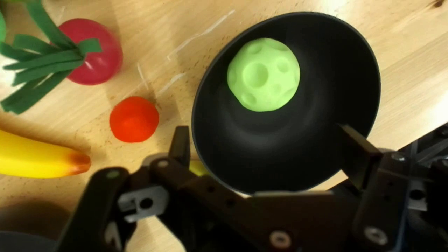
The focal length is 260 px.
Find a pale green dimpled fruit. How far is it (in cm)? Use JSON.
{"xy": [263, 71], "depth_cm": 20.7}
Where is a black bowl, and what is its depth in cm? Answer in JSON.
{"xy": [268, 151], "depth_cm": 29.8}
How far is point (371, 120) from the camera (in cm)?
24.3
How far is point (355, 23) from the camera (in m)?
0.266
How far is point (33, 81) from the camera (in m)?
0.143
